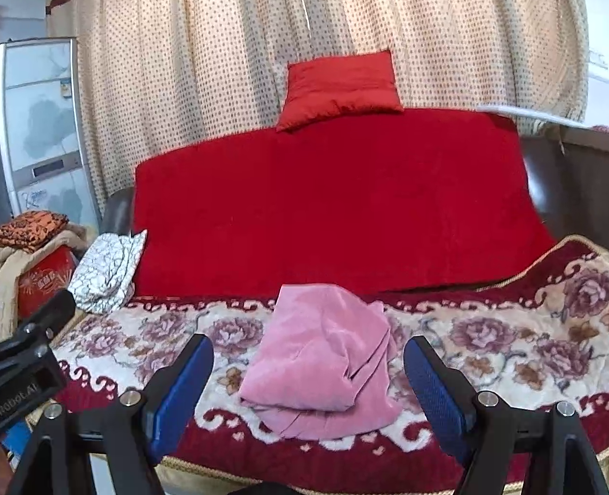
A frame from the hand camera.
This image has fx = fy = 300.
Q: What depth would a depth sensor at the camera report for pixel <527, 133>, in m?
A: 0.858 meters
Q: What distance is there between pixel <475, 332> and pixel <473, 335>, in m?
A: 0.016 meters
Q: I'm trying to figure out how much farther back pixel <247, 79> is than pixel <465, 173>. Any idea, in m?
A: 0.307 meters
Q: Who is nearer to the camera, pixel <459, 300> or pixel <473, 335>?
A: Pixel <473, 335>
